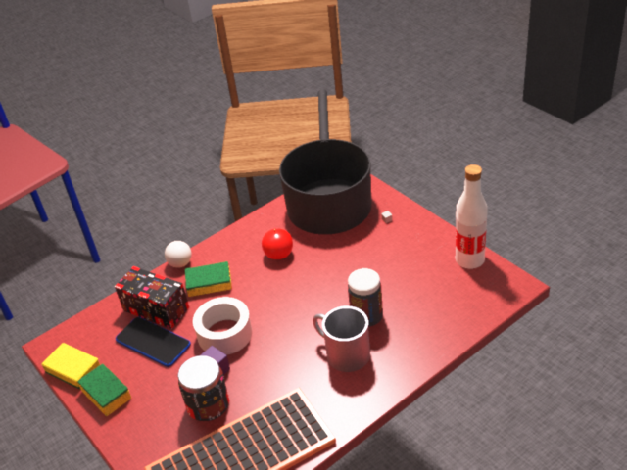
Please tell me the depth of the mug at [345, 327] as seen from the camera. Use m. -> Maybe 1.56 m.
Checking: how far is the surface at [507, 389] from my camera right now? Use m. -> Around 2.52 m.
Any idea how far the sponge at [70, 364] is from the phone at [153, 342]? Use m. -> Just about 0.16 m.
In this picture, how far from the camera is the phone at [153, 342]? Use m. -> I'd say 1.61 m.
Guess how far the bottle at [471, 221] is from the lens. Use m. -> Estimated at 1.60 m.
Am I right that the surface at [60, 364] is closer to the camera than the surface at [313, 123], or not? (Y/N) -> Y
